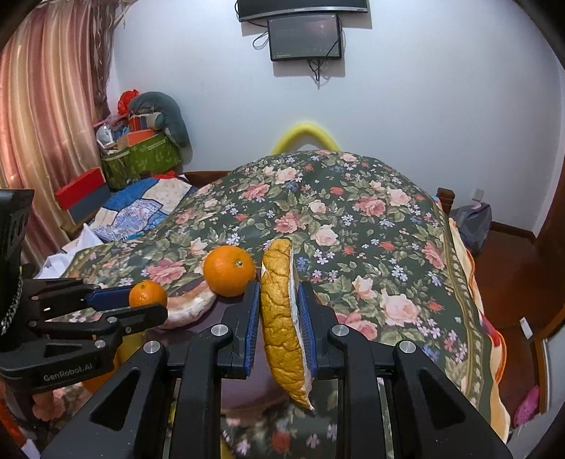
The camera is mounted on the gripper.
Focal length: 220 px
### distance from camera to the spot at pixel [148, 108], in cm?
120.5 cm

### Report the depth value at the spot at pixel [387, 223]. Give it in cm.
36.6 cm

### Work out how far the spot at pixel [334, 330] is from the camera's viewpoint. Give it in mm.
77 mm

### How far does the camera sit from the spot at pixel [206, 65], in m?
1.113 m

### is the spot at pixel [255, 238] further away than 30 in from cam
no

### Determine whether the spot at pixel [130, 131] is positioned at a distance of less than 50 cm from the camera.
no

